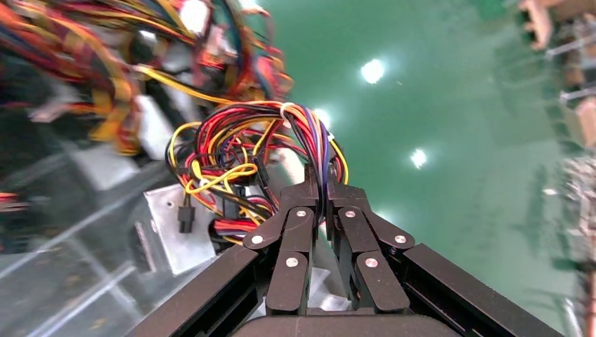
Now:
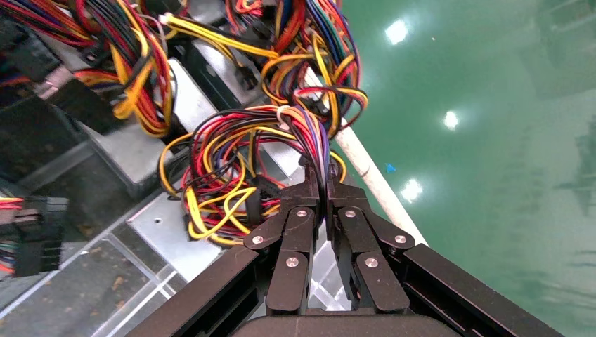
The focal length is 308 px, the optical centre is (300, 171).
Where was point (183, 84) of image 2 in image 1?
[150, 115]
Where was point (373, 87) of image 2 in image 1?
[342, 124]
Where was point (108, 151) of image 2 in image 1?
[81, 162]
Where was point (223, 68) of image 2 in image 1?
[187, 105]
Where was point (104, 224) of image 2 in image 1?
[66, 226]
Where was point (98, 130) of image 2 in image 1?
[75, 145]
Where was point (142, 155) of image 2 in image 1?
[112, 168]
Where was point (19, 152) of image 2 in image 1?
out of view
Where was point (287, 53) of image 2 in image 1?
[236, 98]
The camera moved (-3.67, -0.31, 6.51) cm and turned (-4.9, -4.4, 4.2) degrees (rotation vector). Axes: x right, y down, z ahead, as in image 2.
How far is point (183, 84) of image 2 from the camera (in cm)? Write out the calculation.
Match in image 1: (150, 115)
Lens distortion: small
Corrected for the turn = (150, 115) rotated by (4.9, 4.4, -4.2) degrees = (171, 100)
Disparity in y = 100 - 84 = 16 px
Pixels from centre = 100 - 171 = -71 px
Depth = (focal length * move down - pixels from centre * move ahead) / disparity = (308 * (-0.31) - (-71) * 6.51) / 16 = (-95.48 - (-462.21)) / 16 = 366.73 / 16 = 22.9 cm
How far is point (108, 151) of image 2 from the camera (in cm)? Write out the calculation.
Match in image 1: (81, 162)
Lens distortion: small
Corrected for the turn = (81, 162) rotated by (4.9, 4.4, -4.2) degrees = (113, 151)
Disparity in x = 113 - 108 = 5 px, too small to triangulate
Estimated depth ≈ 20.4 cm
